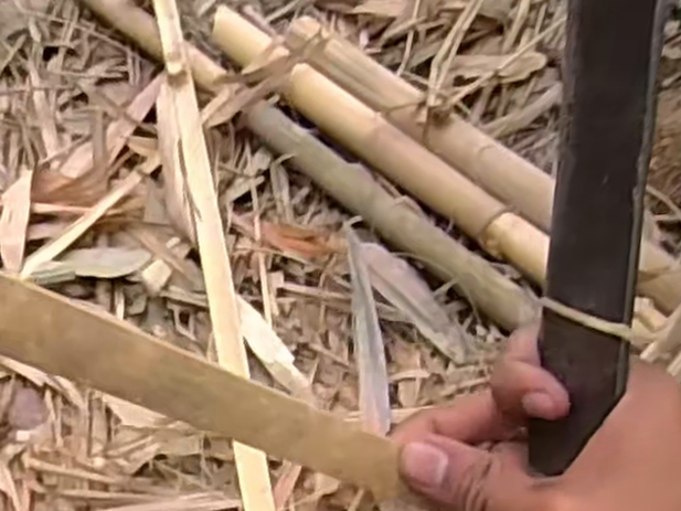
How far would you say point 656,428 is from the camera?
0.261 m

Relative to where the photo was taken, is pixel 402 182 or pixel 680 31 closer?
pixel 402 182

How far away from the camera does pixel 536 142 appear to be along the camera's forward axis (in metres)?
0.931

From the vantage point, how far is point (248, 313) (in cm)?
78.4

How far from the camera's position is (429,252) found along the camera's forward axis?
0.805m

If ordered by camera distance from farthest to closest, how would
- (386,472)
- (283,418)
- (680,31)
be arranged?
(680,31) → (386,472) → (283,418)

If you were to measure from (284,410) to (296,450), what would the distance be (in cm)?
1.4

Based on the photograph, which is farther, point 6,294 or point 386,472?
point 386,472

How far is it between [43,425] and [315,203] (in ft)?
1.087

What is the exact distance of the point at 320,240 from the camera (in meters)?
0.847

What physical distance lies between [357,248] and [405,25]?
14.13 inches

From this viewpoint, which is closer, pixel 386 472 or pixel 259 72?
pixel 386 472

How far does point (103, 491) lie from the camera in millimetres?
726

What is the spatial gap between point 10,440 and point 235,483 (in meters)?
0.197

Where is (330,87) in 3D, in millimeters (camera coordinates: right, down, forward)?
(-10, -168, 913)

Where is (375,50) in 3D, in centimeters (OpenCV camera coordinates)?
(4.1, -23.2, 102.9)

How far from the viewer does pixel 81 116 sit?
0.956 meters

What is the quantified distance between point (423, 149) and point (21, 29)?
46.6cm

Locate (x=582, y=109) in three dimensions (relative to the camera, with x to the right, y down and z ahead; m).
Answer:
(0.073, -0.044, 0.270)

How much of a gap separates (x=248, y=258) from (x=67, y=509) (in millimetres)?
280

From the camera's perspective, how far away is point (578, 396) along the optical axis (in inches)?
10.90

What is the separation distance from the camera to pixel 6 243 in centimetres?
82.5

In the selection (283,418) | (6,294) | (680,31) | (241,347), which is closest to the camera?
(6,294)
